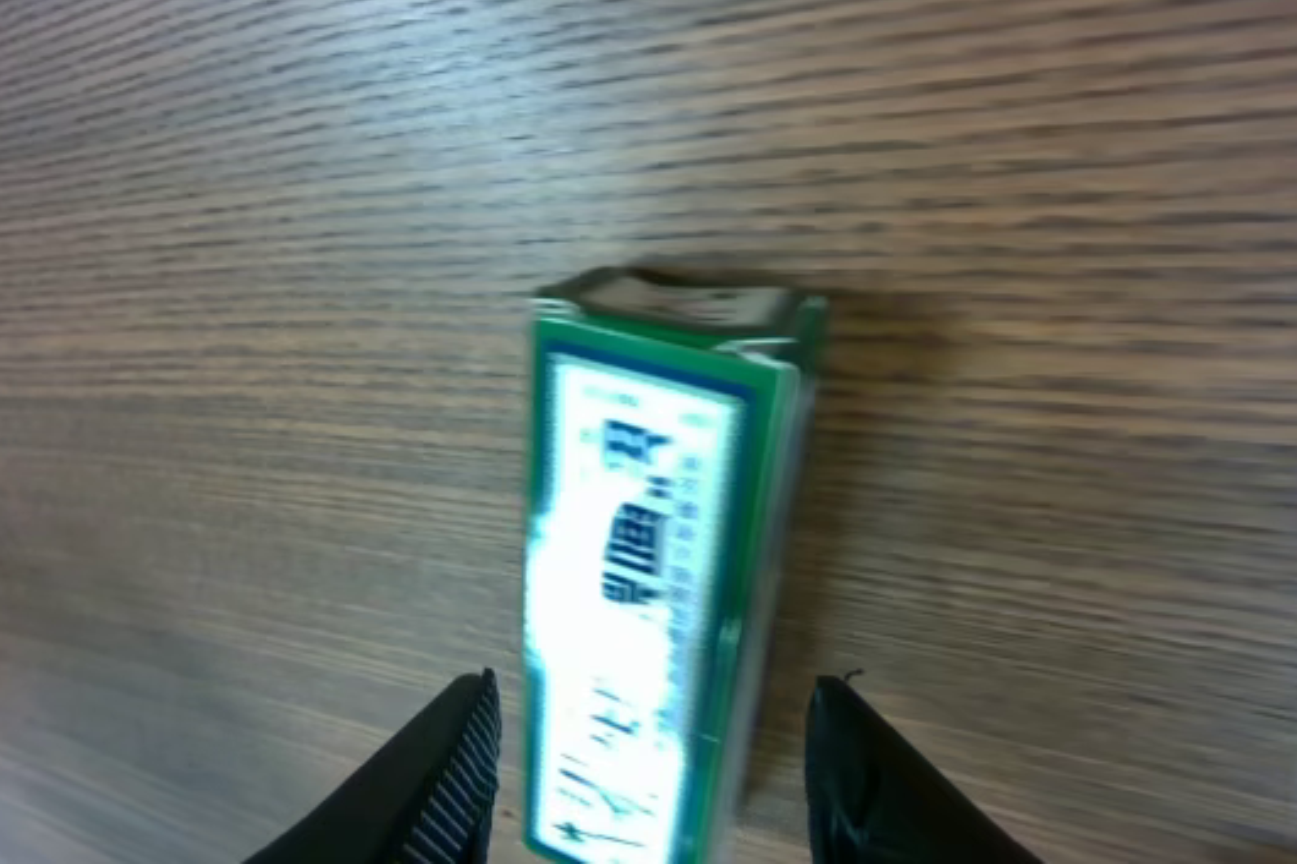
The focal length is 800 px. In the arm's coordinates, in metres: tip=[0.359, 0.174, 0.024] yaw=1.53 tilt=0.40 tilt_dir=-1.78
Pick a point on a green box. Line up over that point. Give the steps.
Green box: at (671, 358)
Where the gripper would land: (672, 673)
Offset right in the image: about -0.002 m
Offset up in the image: about 0.042 m
Image right, in the arm's axes = (cos(yaw), sin(yaw)) = (cos(1.53), sin(1.53)) = (0.041, 0.999)
Image up, in the arm's axes = (-sin(yaw), cos(yaw)) = (-0.999, 0.041)
Move = offset right * image right + offset up * image up = -0.002 * (0.041, 0.999) + 0.042 * (-0.999, 0.041) = (-0.042, 0.000) m
Goal = tip + move = (0.359, 0.174) + (-0.042, 0.000) = (0.317, 0.174) m
Length of the move = sqrt((-0.042)^2 + 0.000^2) = 0.042 m
Already lined up (within 0.02 m)? 0.042 >= 0.02, so no
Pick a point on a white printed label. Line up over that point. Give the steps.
White printed label: at (627, 537)
Where the gripper would land: (672, 673)
Offset right in the image: about -0.007 m
Offset up in the image: about 0.019 m
Image right, in the arm's axes = (cos(yaw), sin(yaw)) = (cos(1.53), sin(1.53)) = (0.041, 0.999)
Image up, in the arm's axes = (-sin(yaw), cos(yaw)) = (-0.999, 0.041)
Move = offset right * image right + offset up * image up = -0.007 * (0.041, 0.999) + 0.019 * (-0.999, 0.041) = (-0.019, -0.006) m
Goal = tip + move = (0.359, 0.174) + (-0.019, -0.006) = (0.340, 0.168) m
Length of the move = sqrt((-0.019)^2 + (-0.006)^2) = 0.01992 m
Already lined up (within 0.02 m)? 0.01992 < 0.02, so yes
